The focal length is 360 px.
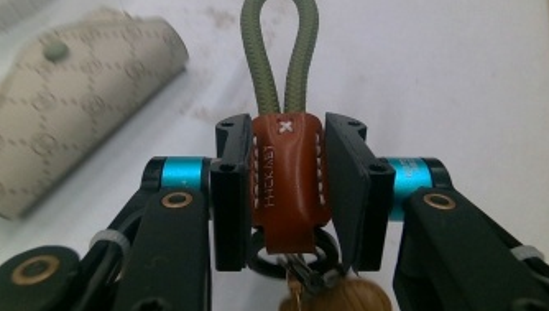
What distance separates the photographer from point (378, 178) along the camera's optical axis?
0.258 feet

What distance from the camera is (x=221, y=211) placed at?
0.268 feet

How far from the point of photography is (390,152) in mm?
159

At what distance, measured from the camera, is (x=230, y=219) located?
3.25 inches

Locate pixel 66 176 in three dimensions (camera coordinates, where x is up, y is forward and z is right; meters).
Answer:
(-0.010, 0.157, -0.094)

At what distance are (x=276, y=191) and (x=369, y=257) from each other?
29 mm

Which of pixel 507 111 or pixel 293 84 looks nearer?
pixel 293 84

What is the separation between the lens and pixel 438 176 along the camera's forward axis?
85 millimetres

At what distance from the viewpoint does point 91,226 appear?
0.476 feet

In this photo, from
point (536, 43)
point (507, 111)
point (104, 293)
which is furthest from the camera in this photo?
point (536, 43)

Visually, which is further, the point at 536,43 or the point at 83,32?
the point at 536,43

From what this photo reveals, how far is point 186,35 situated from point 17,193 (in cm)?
11.9

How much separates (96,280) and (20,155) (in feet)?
0.332

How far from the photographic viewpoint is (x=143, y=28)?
0.536 feet

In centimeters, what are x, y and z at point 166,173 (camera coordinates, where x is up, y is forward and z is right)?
(-0.4, 8.7, -2.7)

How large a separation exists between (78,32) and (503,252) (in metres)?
0.179

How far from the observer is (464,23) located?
199mm

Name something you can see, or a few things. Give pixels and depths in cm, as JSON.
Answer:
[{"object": "beige patterned key pouch", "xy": [53, 142], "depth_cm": 13.9}]
